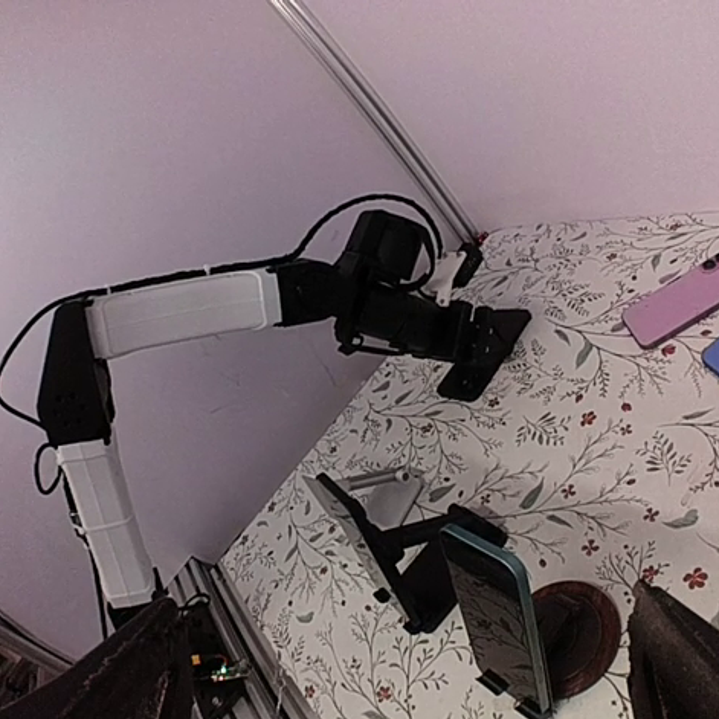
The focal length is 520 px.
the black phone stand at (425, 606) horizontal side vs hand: right
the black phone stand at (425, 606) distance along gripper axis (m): 0.234
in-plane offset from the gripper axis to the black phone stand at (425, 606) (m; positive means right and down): 0.020, 0.291
